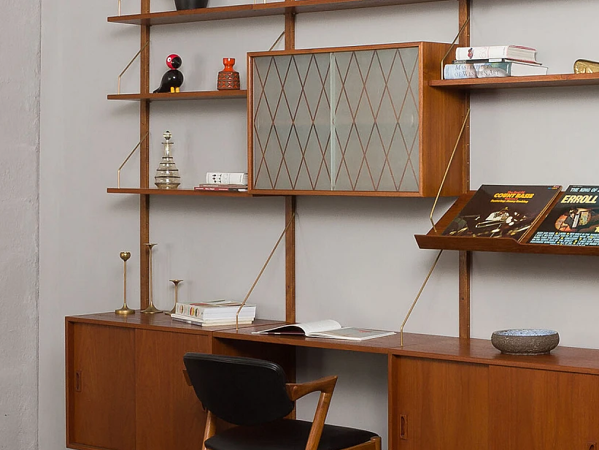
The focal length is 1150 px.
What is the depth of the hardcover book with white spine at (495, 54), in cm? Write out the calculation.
Endpoints: (454, 52), (536, 54)
Actual size ≈ 28.7 cm
Apparent size = √((536 − 454)² + (54 − 52)²) = 82 px
Distance from the camera = focal length × actual size / apparent size = 1150 × 28.7 / 82 = 402.5 cm
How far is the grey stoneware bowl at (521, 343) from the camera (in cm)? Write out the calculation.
Endpoints: (490, 342), (559, 342)
Actual size ≈ 23.1 cm
Apparent size = 559 − 490 = 69 px
Distance from the camera = focal length × actual size / apparent size = 1150 × 23.1 / 69 = 385.0 cm
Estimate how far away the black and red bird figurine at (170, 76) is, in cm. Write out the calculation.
Endpoints: (178, 55), (166, 92)
Actual size ≈ 17.6 cm
Apparent size = √((178 − 166)² + (92 − 55)²) = 39 px
Distance from the camera = focal length × actual size / apparent size = 1150 × 17.6 / 39 = 519.0 cm
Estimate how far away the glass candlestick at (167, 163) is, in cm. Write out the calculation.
Endpoints: (171, 132), (160, 189)
Actual size ≈ 25.9 cm
Apparent size = √((171 − 160)² + (189 − 132)²) = 58 px
Distance from the camera = focal length × actual size / apparent size = 1150 × 25.9 / 58 = 513.5 cm
